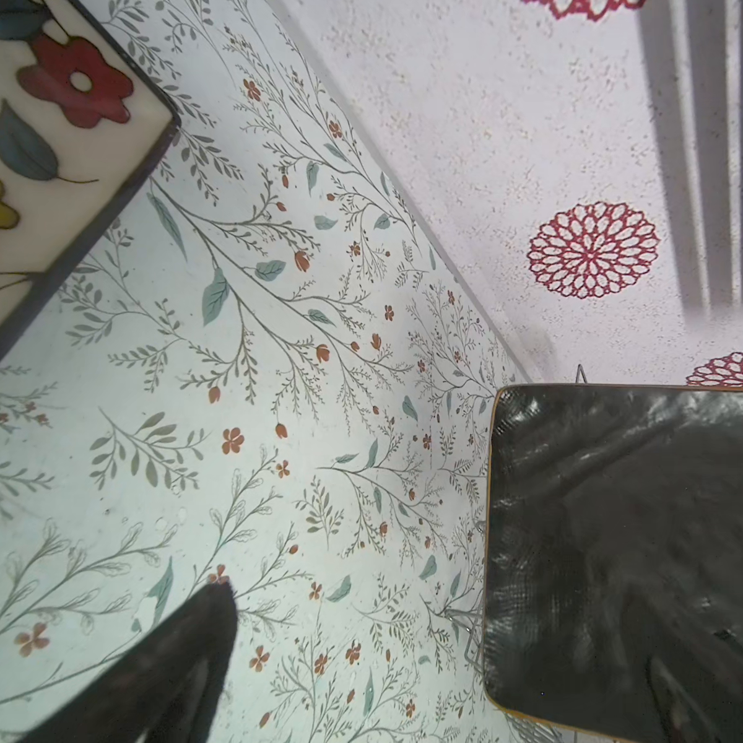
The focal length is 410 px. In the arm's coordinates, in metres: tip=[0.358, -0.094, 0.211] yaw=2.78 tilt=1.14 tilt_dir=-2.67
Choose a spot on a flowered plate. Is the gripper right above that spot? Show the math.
Flowered plate: pixel (24, 127)
Where the gripper would land: (72, 549)
Error right in the image: about -0.061 m
Error up in the image: about 0.168 m
Image right, in the arm's axes = (cos(yaw), sin(yaw)) = (cos(2.78), sin(2.78)) = (-0.935, 0.354)
Image up, in the arm's axes = (-sin(yaw), cos(yaw)) = (-0.354, -0.935)
Move = error right * image right + error up * image up = -0.061 * (-0.935, 0.354) + 0.168 * (-0.354, -0.935) = (-0.002, -0.179) m
Goal = tip + move = (0.358, -0.094) + (-0.002, -0.179) = (0.356, -0.273) m
Length of the move = sqrt((-0.002)^2 + (-0.179)^2) = 0.179 m
Lined up (within 0.02 m)? 0.179 >= 0.02, so no
